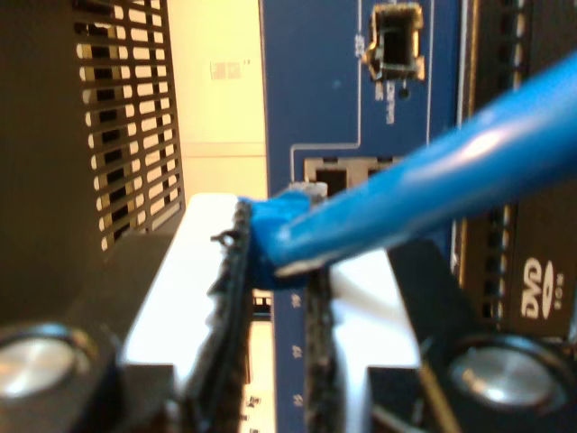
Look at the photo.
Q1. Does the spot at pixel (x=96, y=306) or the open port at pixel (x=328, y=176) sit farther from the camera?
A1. the open port at pixel (x=328, y=176)

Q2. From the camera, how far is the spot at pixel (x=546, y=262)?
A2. 130 mm

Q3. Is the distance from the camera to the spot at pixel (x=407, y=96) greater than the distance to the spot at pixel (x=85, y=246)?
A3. no

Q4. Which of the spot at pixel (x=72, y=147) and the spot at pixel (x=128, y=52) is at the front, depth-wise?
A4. the spot at pixel (x=72, y=147)

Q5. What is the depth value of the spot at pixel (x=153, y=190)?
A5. 480 mm

